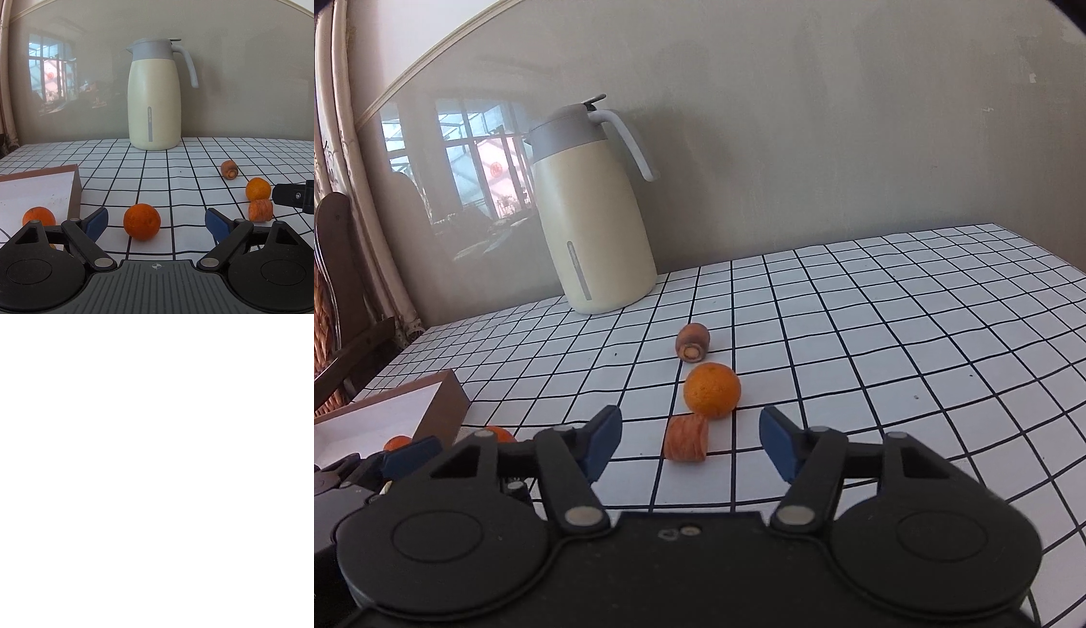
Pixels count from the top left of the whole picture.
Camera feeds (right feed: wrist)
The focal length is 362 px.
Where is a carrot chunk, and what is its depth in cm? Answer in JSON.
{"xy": [686, 438], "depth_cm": 20.6}
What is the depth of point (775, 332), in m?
0.327
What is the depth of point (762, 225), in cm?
52.2
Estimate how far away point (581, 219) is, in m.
0.408
